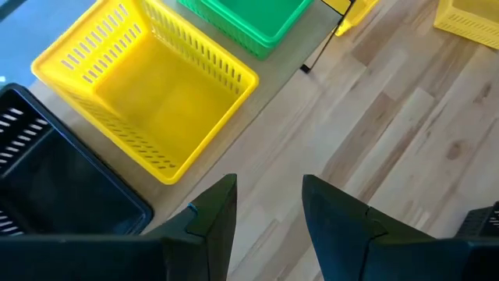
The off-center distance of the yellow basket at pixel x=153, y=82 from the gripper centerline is 11 cm left.
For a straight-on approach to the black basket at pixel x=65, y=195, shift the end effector 19 cm left and 7 cm down.
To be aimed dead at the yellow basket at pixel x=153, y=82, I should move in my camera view up.
